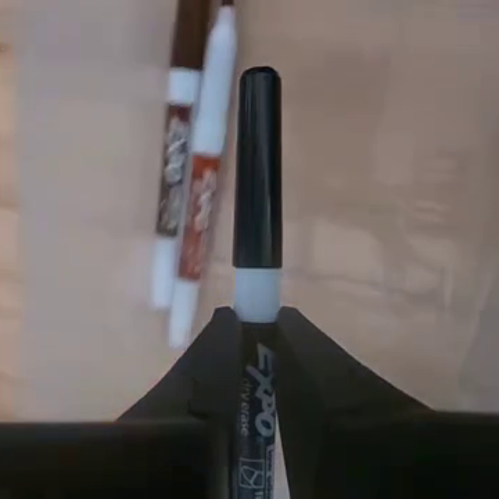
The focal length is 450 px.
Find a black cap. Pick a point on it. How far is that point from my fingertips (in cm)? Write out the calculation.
Where the fingertips would meet: pixel (253, 328), depth ≈ 10.9 cm
Black cap: pixel (254, 165), depth ≈ 10.2 cm
Ahead = object depth − fingertip depth = 10.2 − 10.9 = -0.7 cm
Right of the fingertips ≈ 0.0 cm
Down from the fingertips ≈ -3.8 cm
Distance = √(ahead² + right² + down²) = √((-0.7)² + 0.0² + (-3.8)²) = 3.9 cm
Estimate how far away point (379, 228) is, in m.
0.159
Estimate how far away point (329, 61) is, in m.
0.146
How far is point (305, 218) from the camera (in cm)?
16.5
